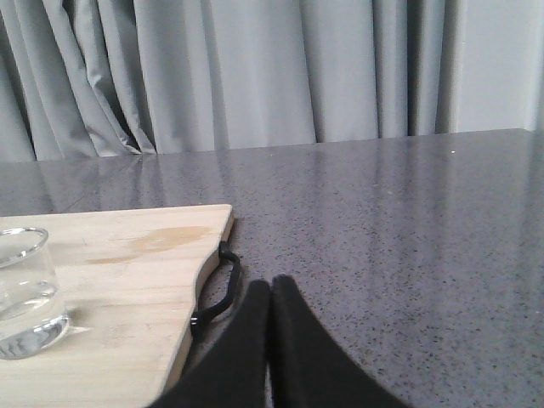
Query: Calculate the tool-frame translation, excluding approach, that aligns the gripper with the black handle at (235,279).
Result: Left: 2.8cm; down: 9.9cm.
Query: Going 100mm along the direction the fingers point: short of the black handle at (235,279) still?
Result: Yes.
